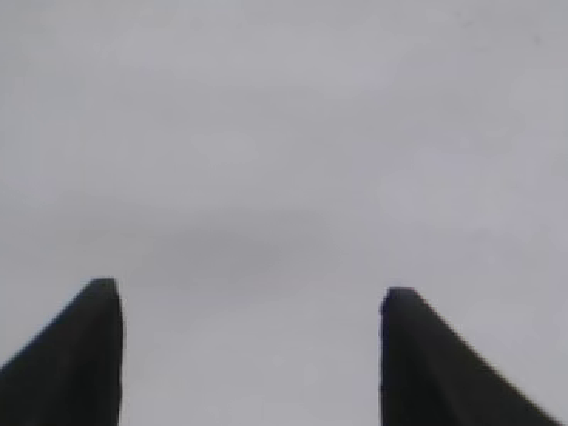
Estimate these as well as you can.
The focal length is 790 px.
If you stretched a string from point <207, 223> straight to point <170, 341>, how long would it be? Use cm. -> 5
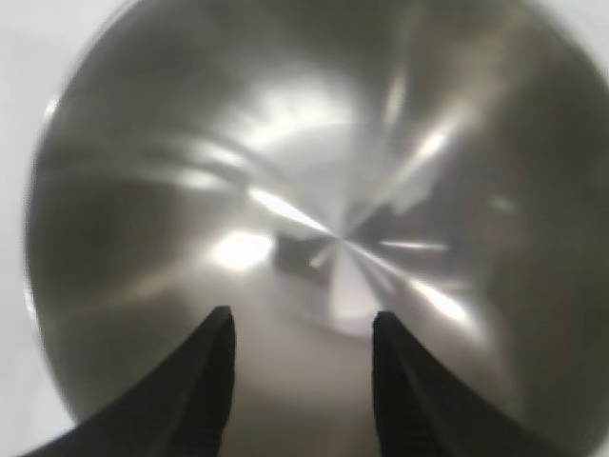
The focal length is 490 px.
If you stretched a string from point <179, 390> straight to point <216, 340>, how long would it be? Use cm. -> 2
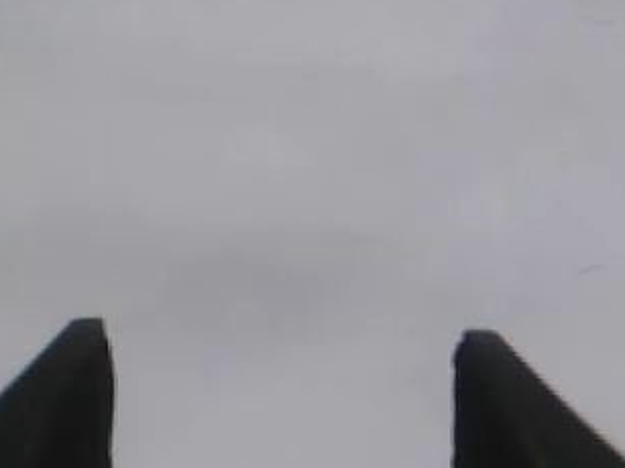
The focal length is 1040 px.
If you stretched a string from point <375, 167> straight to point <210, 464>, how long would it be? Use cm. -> 11
